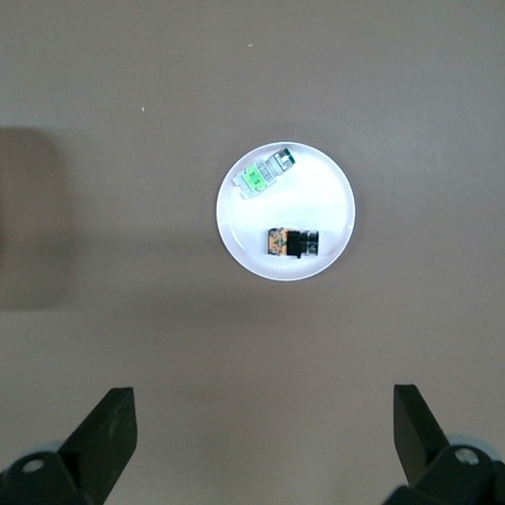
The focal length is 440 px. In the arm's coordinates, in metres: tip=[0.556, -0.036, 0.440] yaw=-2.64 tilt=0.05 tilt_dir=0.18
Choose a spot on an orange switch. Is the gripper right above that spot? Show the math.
Orange switch: at (293, 243)
Going straight down, the gripper lands at: (297, 248)
Gap right in the picture ≈ -0.006 m
Gap up in the picture ≈ 0.006 m
Picture right, in the arm's axes = (cos(yaw), sin(yaw)) = (cos(-2.64), sin(-2.64)) = (-0.877, -0.481)
Picture up, in the arm's axes = (-sin(yaw), cos(yaw)) = (0.481, -0.877)
Move = gap right · picture right + gap up · picture up = -0.006 · (-0.877, -0.481) + 0.006 · (0.481, -0.877) = (0.008, -0.002) m
Target = tip + move = (0.556, -0.036) + (0.008, -0.002) = (0.564, -0.038) m
Distance to move = √(0.008² + (-0.002)²) = 0.008 m
Lined up (within 0.02 m)? 0.008 < 0.02, so yes
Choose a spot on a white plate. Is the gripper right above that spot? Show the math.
White plate: at (338, 224)
Going straight down, the gripper lands at: (297, 248)
Gap right in the picture ≈ 0.054 m
Gap up in the picture ≈ 0.030 m
Picture right, in the arm's axes = (cos(yaw), sin(yaw)) = (cos(-2.64), sin(-2.64)) = (-0.877, -0.481)
Picture up, in the arm's axes = (-sin(yaw), cos(yaw)) = (0.481, -0.877)
Move = gap right · picture right + gap up · picture up = 0.054 · (-0.877, -0.481) + 0.030 · (0.481, -0.877) = (-0.033, -0.052) m
Target = tip + move = (0.556, -0.036) + (-0.033, -0.052) = (0.523, -0.088) m
Distance to move = √((-0.033)² + (-0.052)²) = 0.062 m
Lined up (within 0.02 m)? 0.062 ≥ 0.02, so no
